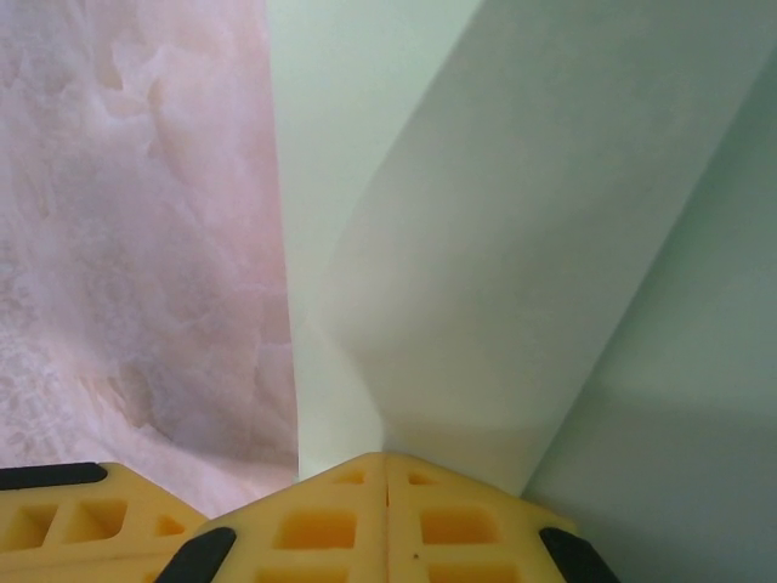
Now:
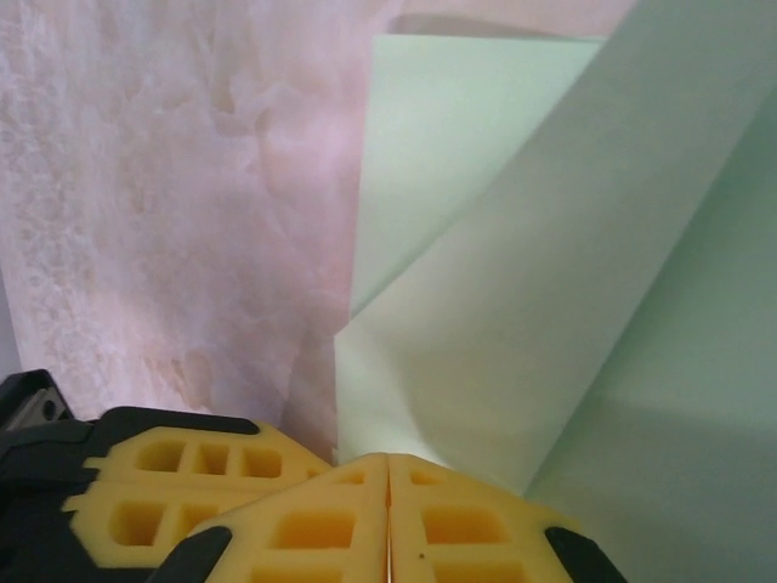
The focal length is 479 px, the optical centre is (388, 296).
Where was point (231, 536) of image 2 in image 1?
on the gripper
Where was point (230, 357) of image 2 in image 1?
[165, 368]
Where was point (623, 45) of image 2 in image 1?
out of view
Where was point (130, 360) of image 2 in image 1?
[66, 381]
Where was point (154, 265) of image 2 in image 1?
[71, 275]
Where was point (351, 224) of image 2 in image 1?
[268, 203]
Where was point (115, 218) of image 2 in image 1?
[22, 227]
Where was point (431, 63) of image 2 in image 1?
out of view
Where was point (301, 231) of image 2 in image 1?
[217, 218]
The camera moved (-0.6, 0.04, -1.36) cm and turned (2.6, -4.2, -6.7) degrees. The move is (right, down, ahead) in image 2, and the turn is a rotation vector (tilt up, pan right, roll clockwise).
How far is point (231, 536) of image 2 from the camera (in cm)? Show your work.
Match in image 1: it moves with the camera, so can't triangulate
Depth ≈ 6.2 cm
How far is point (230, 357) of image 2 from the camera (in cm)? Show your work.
Match in image 1: (165, 368)
Lens distortion: small
Corrected for the turn = (165, 368) rotated by (-2.6, 4.2, 6.7) degrees = (197, 364)
Parallax in x = 197 - 230 = -33 px
Pixels from centre = 197 - 388 = -191 px
Depth = (focal length × move right - pixels from centre × move ahead) / parallax = (479 × (-0.6) - (-191) × (-1.36)) / (-33) = (-287.4 - 259.76) / (-33) = -547.16 / (-33) = 16.6 cm
